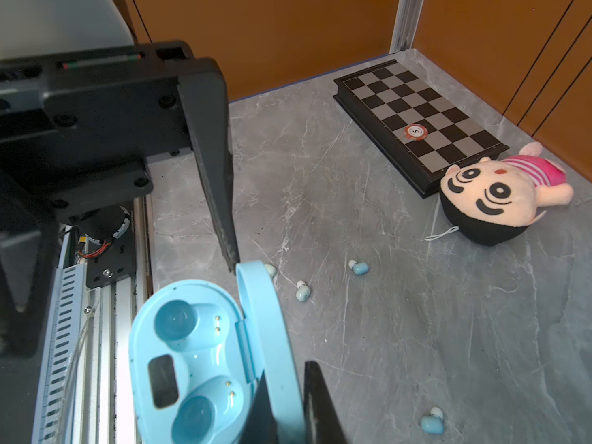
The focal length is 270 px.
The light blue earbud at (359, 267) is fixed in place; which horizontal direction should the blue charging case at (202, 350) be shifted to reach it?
Right
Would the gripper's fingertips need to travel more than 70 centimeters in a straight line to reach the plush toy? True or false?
False
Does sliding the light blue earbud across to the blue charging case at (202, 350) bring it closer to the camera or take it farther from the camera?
Closer
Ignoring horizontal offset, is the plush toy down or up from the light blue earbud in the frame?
Up
